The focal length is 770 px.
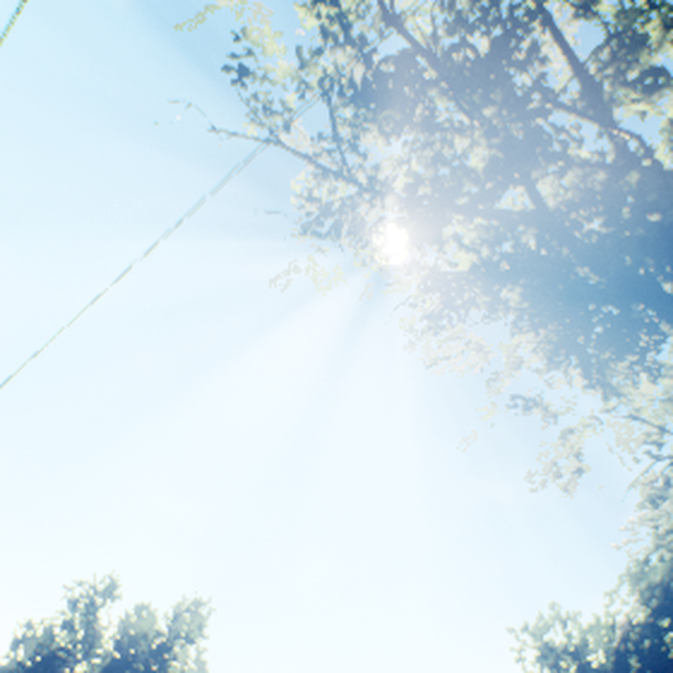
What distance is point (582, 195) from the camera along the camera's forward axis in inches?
474

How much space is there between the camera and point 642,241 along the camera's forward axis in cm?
1194

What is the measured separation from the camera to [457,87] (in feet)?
28.5

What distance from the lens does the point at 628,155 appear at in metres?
10.3

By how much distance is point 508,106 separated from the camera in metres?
12.2

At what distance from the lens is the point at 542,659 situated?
34.1 metres

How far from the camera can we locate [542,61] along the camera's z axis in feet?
27.6

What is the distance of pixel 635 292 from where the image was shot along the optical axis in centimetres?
1102

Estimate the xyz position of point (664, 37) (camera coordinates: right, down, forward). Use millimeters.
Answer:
(4278, -3835, 10441)

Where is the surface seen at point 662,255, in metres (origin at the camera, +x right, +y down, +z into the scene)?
(4.99, -1.17, 11.98)

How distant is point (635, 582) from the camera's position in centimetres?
3087
